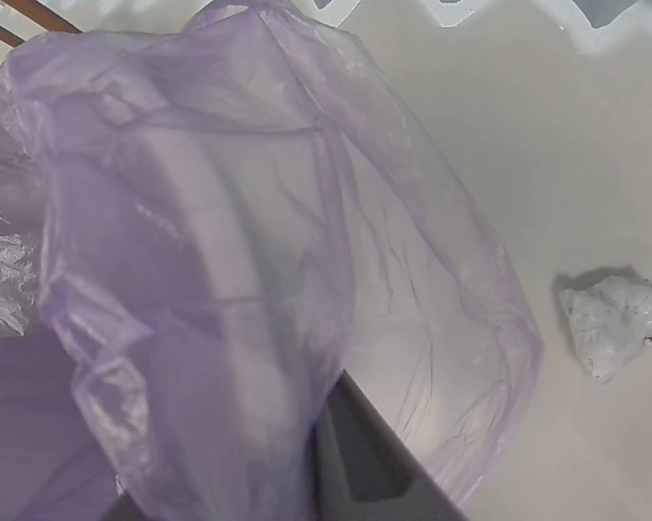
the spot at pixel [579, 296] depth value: 36 cm
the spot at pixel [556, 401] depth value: 39 cm
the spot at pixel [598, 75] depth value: 39 cm
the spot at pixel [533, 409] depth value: 40 cm
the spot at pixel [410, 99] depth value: 45 cm
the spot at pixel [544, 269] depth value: 40 cm
